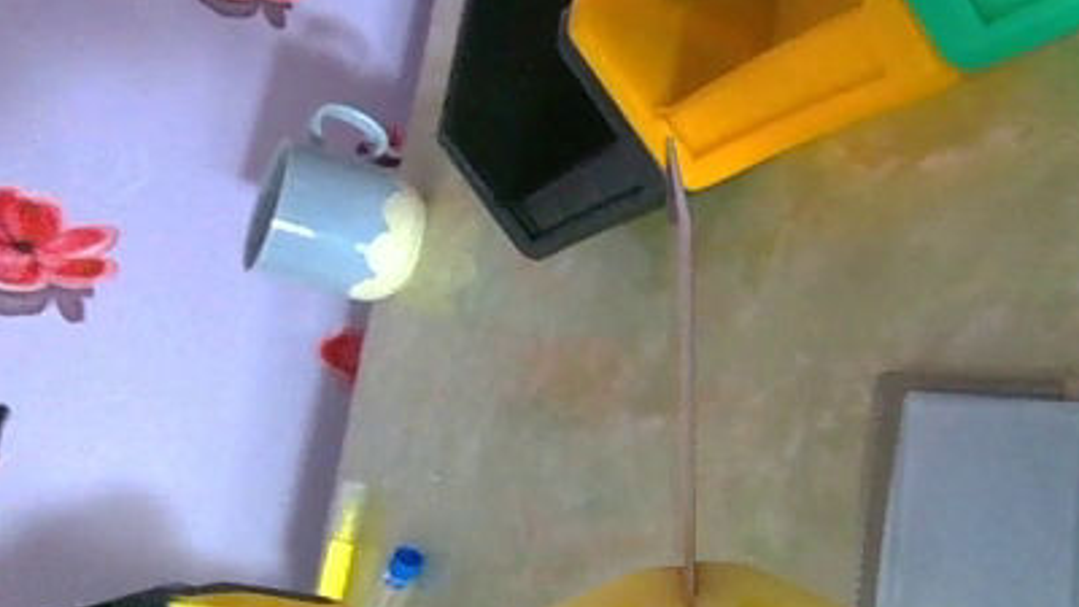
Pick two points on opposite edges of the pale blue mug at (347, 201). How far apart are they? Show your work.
Physical size ≈ 11.1 cm
Endpoints: (264, 178), (423, 223)
Apparent size = √((423 − 264)² + (223 − 178)²) = 165 px
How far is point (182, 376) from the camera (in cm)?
76.0
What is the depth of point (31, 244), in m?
0.73
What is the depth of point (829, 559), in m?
0.29
